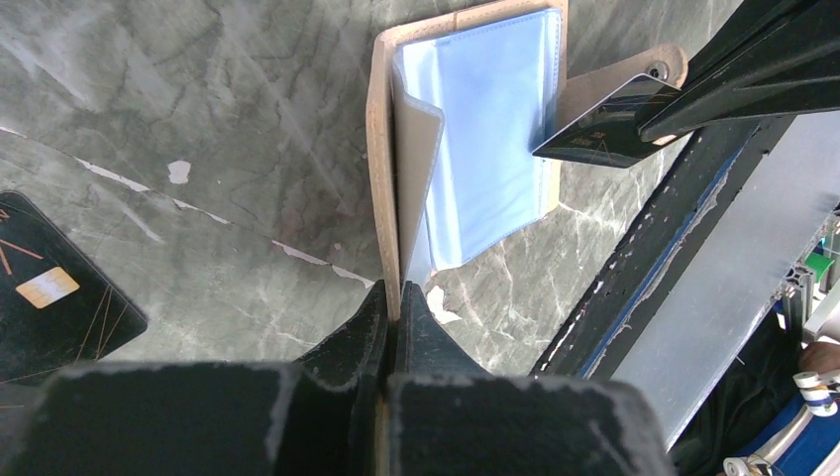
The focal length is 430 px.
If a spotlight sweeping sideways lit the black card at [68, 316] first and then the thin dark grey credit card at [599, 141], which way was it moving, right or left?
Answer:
Right.
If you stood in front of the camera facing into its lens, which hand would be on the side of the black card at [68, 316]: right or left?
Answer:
Right.
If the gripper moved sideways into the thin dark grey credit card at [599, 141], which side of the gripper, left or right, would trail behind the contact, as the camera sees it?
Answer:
Left.
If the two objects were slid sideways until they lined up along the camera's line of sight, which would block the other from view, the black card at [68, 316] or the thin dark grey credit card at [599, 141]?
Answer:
The black card.
